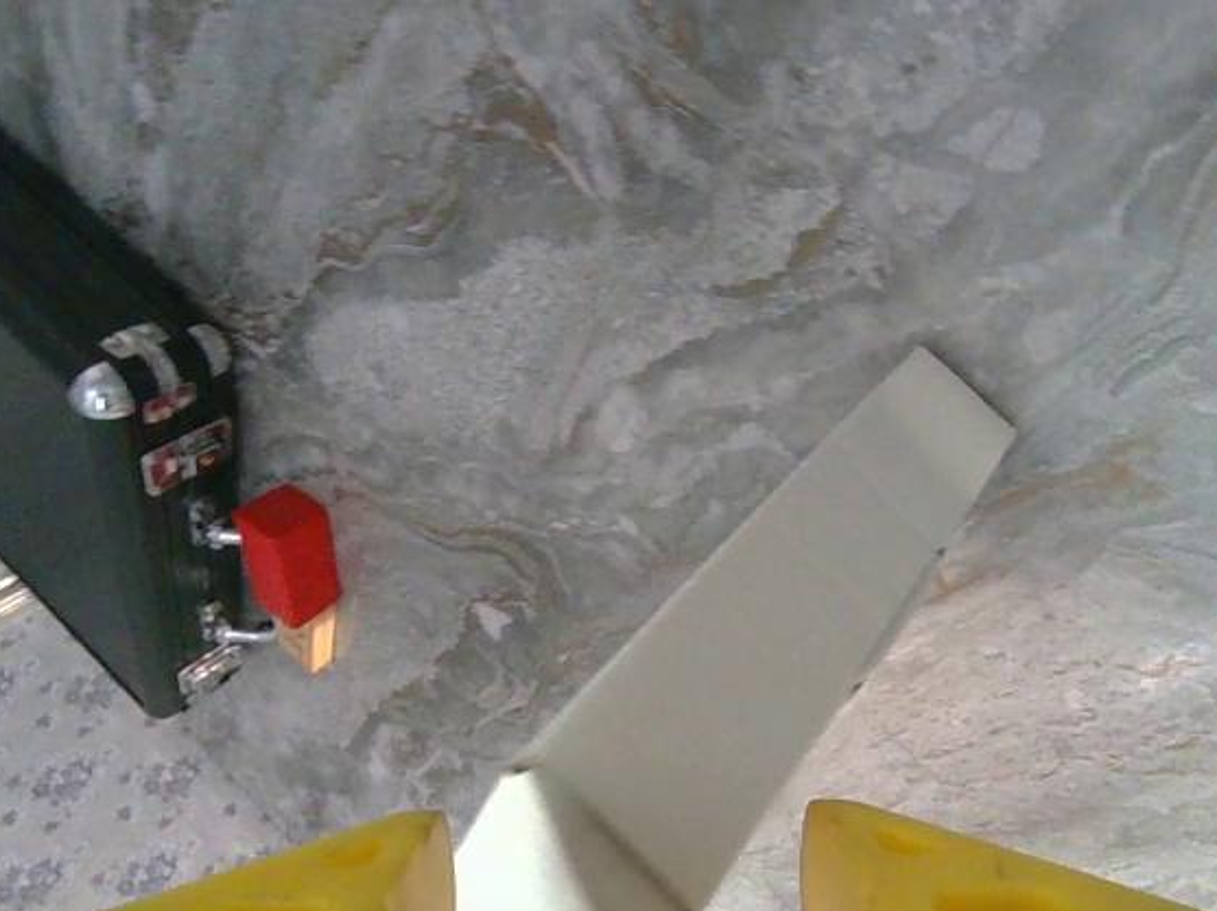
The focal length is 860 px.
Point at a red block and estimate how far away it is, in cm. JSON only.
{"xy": [289, 540], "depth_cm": 37.9}
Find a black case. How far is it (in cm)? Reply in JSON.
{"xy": [75, 381], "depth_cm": 32.0}
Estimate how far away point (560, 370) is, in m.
0.255
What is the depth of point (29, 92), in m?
0.360
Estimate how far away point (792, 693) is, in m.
0.124
